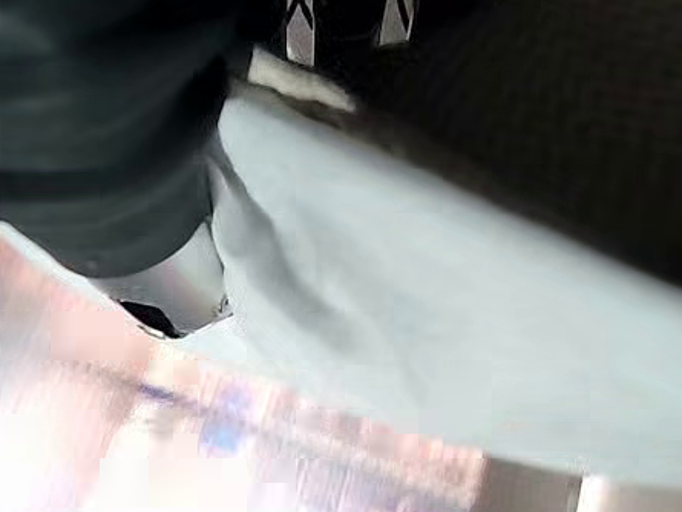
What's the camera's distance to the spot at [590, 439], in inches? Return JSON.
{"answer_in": 5.5}
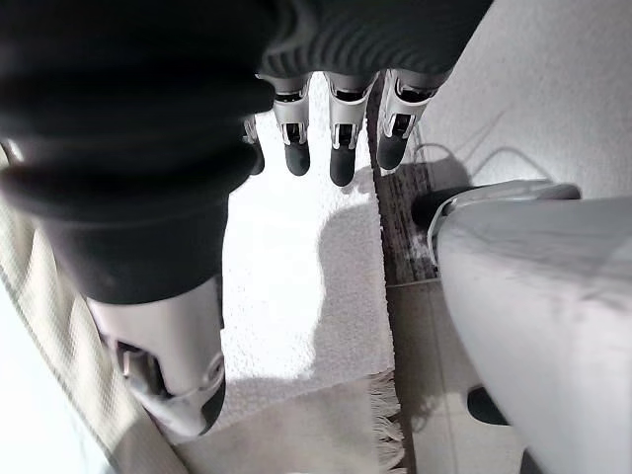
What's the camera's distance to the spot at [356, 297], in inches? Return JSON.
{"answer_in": 16.6}
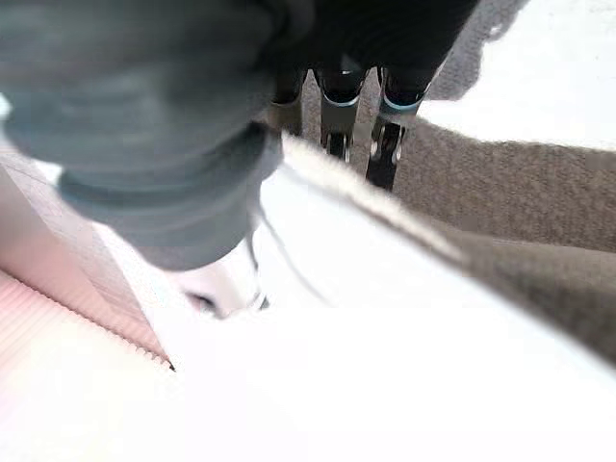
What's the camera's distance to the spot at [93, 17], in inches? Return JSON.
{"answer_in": 3.2}
